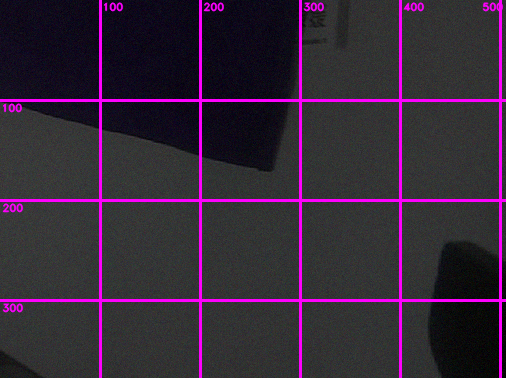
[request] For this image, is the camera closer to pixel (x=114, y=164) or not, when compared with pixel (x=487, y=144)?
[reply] No
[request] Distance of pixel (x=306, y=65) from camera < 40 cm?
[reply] Yes
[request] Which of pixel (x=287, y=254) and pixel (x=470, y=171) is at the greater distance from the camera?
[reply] pixel (x=287, y=254)
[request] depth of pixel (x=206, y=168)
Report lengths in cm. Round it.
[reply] 30
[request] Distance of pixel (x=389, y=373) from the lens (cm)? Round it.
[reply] 26
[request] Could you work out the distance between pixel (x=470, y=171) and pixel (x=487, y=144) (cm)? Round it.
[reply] 1
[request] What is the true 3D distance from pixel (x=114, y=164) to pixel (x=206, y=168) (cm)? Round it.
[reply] 6
